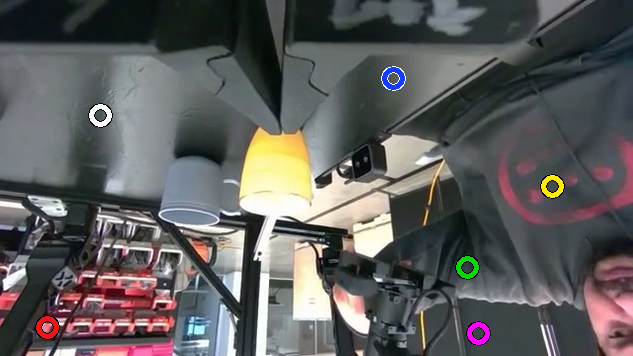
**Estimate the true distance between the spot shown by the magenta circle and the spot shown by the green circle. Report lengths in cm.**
199.5

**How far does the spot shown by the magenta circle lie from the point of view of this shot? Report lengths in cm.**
217.5

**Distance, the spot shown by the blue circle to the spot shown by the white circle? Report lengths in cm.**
35.2

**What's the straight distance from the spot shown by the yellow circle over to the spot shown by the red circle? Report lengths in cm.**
218.6

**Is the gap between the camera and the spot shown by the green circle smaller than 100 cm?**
yes

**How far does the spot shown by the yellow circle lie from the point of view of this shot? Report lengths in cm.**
51.3

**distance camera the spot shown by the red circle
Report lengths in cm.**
160.1

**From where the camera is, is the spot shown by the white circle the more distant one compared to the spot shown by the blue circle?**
yes

